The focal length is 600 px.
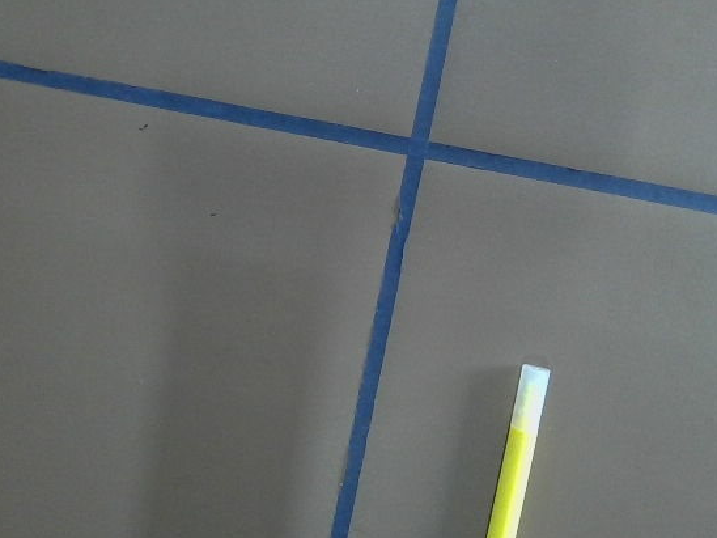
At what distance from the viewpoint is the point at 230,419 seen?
0.360m

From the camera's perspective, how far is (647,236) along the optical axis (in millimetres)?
340

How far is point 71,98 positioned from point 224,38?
9.8 cm

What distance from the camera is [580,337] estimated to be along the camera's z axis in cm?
34.5

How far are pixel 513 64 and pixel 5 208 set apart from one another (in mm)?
310

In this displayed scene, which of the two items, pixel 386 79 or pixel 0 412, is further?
pixel 0 412

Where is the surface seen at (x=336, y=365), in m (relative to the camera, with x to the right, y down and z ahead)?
(-0.013, 0.057, 0.355)

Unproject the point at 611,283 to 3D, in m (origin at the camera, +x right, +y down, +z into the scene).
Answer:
(0.144, 0.008, 0.343)

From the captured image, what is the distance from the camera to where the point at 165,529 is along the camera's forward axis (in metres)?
0.365

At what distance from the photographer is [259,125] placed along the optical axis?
353 mm

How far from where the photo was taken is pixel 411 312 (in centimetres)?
35.1

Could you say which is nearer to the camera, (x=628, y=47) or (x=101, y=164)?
(x=628, y=47)

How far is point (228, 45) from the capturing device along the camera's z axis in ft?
1.158

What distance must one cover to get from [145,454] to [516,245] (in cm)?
25.1

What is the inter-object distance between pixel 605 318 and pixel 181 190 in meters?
0.257

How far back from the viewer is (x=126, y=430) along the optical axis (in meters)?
0.365

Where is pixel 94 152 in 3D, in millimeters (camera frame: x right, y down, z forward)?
(-156, -69, 361)

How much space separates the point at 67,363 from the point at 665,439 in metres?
0.354

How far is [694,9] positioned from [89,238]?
1.219ft

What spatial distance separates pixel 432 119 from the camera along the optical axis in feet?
1.136
